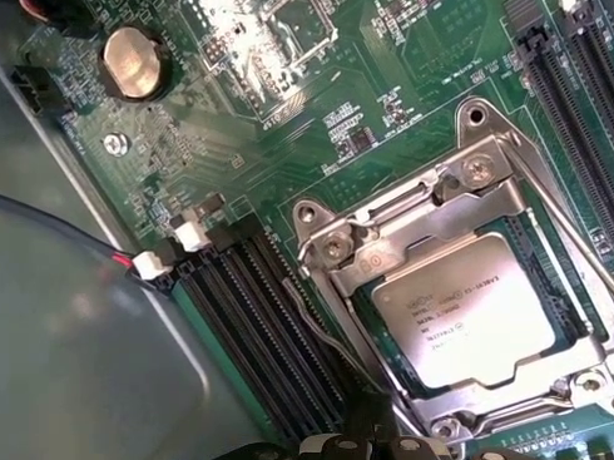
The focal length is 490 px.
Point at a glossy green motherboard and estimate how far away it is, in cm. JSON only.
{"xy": [343, 110], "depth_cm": 14.1}
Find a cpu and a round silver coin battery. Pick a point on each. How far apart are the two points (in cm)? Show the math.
Cpu: at (465, 311), depth ≈ 14.3 cm
Round silver coin battery: at (133, 62), depth ≈ 14.9 cm
Gap across the image ≈ 12.5 cm
Depth gap = 14.9 − 14.3 = 0.6 cm
Total distance = √(gap across the image² + depth gap²) = √(12.5² + 0.6²) = 12.5 cm
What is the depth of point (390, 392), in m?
0.164
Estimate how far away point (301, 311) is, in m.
0.165
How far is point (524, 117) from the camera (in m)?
0.128
